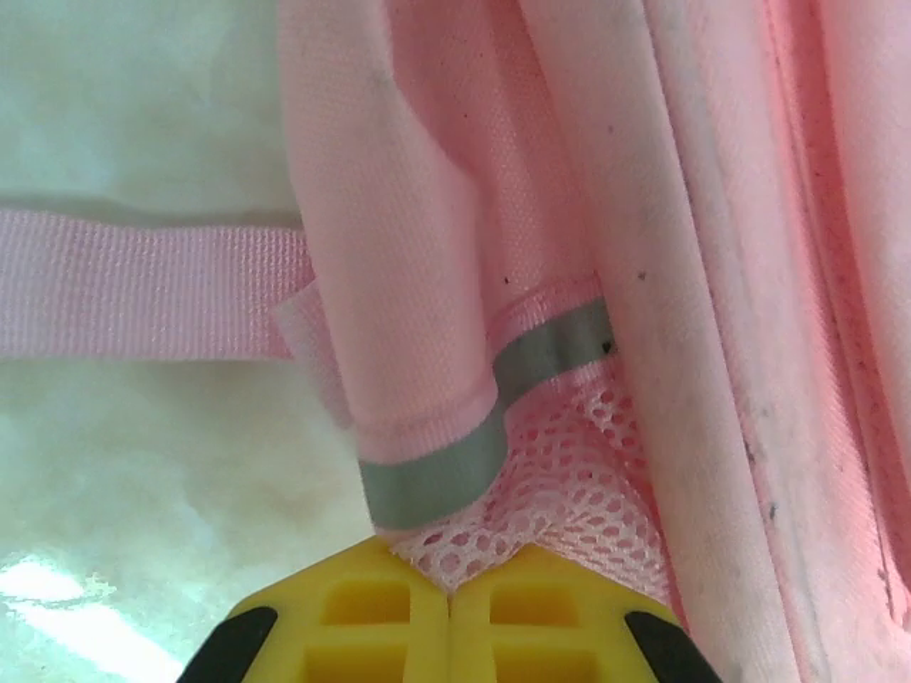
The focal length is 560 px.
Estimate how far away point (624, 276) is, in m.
0.077
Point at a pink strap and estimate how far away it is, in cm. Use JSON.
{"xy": [143, 285], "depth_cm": 10.8}
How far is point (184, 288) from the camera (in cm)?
11.1
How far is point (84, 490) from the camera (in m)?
0.109
